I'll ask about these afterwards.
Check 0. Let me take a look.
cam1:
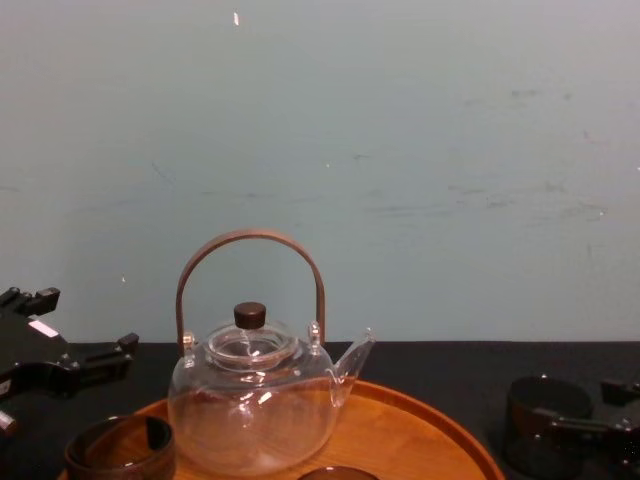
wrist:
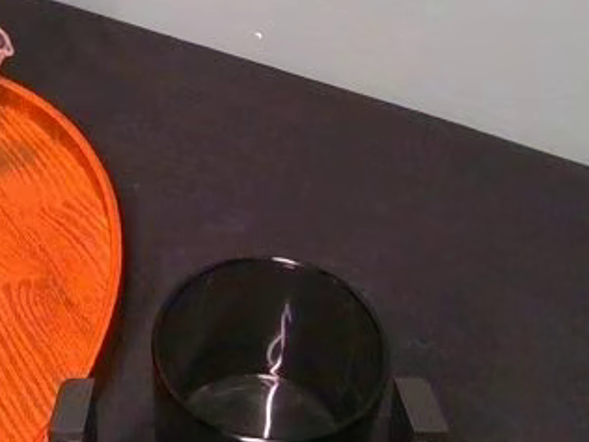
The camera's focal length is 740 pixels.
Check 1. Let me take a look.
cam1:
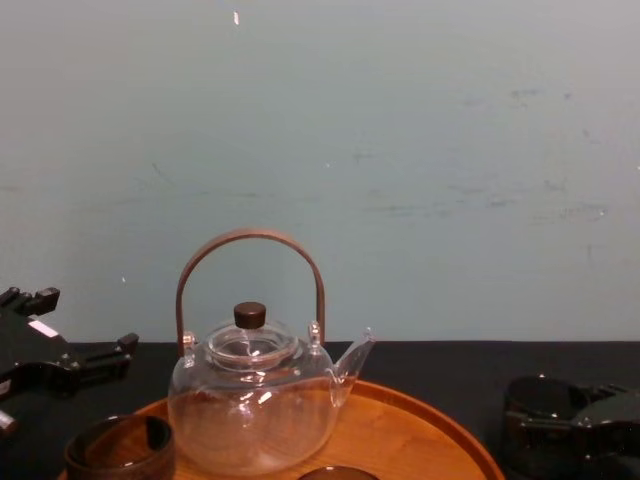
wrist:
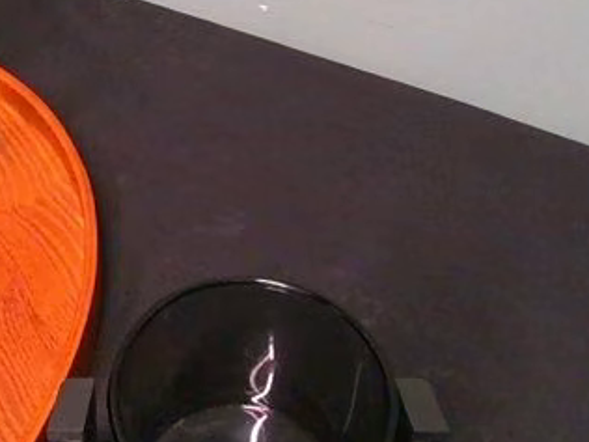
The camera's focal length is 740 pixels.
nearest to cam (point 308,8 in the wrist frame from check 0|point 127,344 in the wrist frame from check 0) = Point 127,344 in the wrist frame from check 0
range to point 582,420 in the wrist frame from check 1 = 24.7 cm
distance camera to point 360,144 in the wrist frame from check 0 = 38.9 cm
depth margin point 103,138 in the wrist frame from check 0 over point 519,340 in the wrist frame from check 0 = 7.4 cm
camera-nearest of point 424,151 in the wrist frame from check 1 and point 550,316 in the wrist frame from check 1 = Point 550,316 in the wrist frame from check 1
